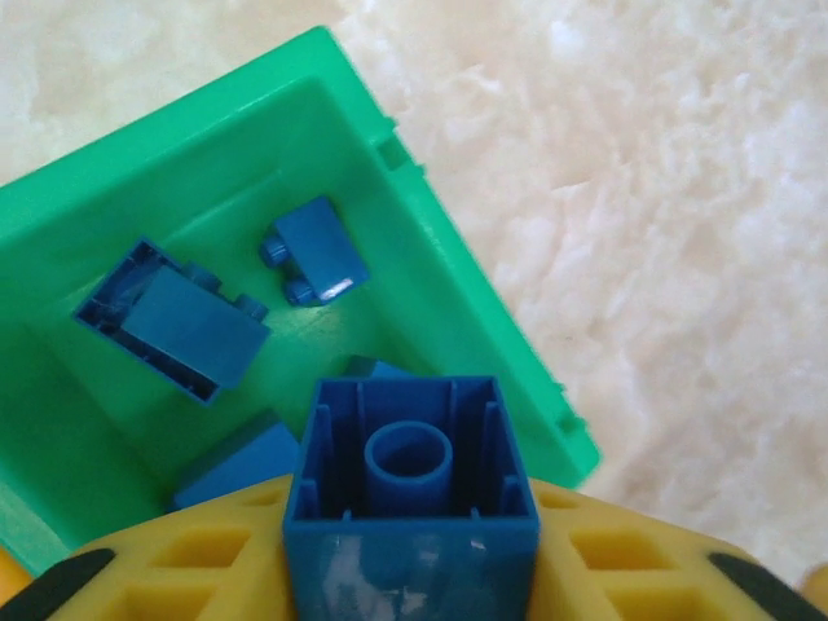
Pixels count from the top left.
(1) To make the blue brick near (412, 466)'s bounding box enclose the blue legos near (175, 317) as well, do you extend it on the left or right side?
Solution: left
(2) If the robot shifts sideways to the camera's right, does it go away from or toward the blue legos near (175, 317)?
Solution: away from
